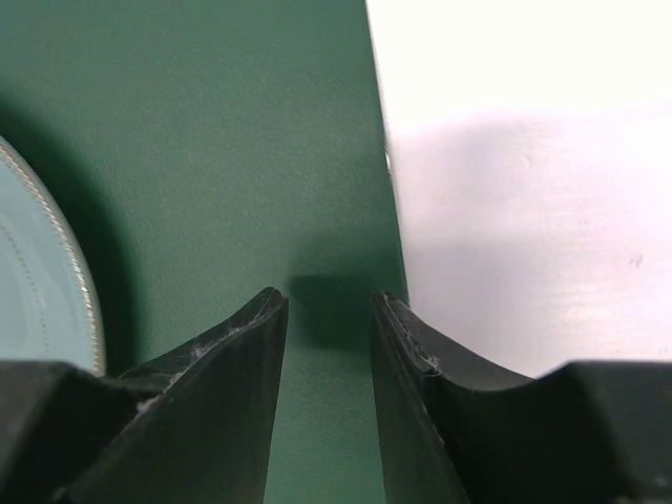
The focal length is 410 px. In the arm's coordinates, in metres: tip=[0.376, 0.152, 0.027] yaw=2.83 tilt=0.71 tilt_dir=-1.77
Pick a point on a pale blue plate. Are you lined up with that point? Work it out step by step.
Pale blue plate: at (49, 315)
Going straight down, the gripper lands at: (331, 288)
Gap right in the picture ≈ -0.119 m
Gap up in the picture ≈ -0.013 m
Picture right, in the arm's axes = (cos(yaw), sin(yaw)) = (cos(2.83), sin(2.83)) = (-0.952, 0.307)
Picture up, in the arm's axes = (-sin(yaw), cos(yaw)) = (-0.307, -0.952)
Move = gap right · picture right + gap up · picture up = -0.119 · (-0.952, 0.307) + (-0.013) · (-0.307, -0.952) = (0.117, -0.024) m
Target = tip + move = (0.376, 0.152) + (0.117, -0.024) = (0.493, 0.128) m
Length of the move = √(0.117² + (-0.024)²) = 0.119 m
Lined up (within 0.02 m)? 0.119 ≥ 0.02, so no
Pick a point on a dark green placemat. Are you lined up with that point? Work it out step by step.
Dark green placemat: at (202, 135)
Going straight down, the gripper lands at: (331, 288)
Gap right in the picture ≈ -0.051 m
Gap up in the picture ≈ 0.060 m
Picture right, in the arm's axes = (cos(yaw), sin(yaw)) = (cos(2.83), sin(2.83)) = (-0.952, 0.307)
Picture up, in the arm's axes = (-sin(yaw), cos(yaw)) = (-0.307, -0.952)
Move = gap right · picture right + gap up · picture up = -0.051 · (-0.952, 0.307) + 0.060 · (-0.307, -0.952) = (0.030, -0.073) m
Target = tip + move = (0.376, 0.152) + (0.030, -0.073) = (0.406, 0.079) m
Length of the move = √(0.030² + (-0.073)²) = 0.079 m
Lined up (within 0.02 m)? 0.079 ≥ 0.02, so no
